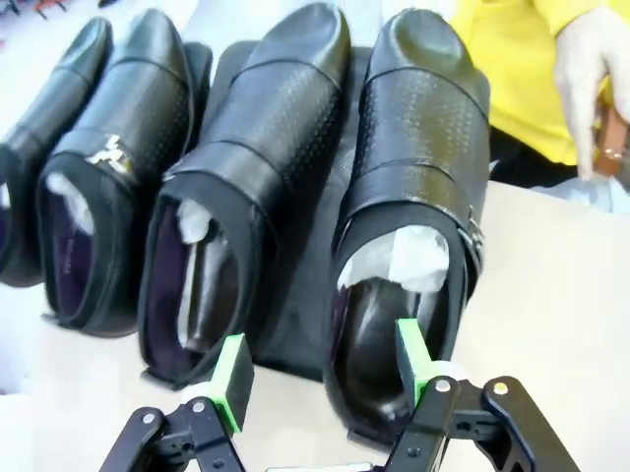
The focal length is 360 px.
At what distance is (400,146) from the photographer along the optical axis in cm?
17.1

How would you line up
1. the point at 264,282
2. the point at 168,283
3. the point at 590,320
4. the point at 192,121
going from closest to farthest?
the point at 264,282
the point at 168,283
the point at 192,121
the point at 590,320

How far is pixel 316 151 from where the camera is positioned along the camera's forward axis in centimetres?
21.3

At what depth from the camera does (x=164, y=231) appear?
197 mm

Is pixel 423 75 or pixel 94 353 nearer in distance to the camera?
pixel 423 75

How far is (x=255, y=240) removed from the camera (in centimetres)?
16.6

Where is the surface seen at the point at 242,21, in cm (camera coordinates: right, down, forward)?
(-40.5, -119.4, 164.9)

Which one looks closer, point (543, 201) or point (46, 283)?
point (46, 283)

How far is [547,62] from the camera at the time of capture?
321 mm

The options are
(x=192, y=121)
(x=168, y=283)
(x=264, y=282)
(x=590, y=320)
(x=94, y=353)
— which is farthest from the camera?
(x=94, y=353)

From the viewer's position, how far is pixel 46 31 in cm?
205.4

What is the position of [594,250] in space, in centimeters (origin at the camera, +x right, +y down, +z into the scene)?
(28.6, 0.9, 29.2)

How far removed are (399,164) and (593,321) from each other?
0.951 ft

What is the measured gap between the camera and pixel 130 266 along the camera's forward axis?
0.215m

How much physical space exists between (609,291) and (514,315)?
122mm

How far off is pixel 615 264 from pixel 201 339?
15.70 inches

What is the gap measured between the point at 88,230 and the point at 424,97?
0.852 feet

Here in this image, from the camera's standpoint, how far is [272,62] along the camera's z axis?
21.1 centimetres

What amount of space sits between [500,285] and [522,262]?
0.033 metres

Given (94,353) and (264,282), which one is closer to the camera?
(264,282)

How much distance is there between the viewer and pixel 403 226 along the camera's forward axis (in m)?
0.149

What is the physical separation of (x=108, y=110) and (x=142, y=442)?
21.4 centimetres

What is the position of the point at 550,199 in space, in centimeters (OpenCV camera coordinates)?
(23.8, -4.4, 31.0)
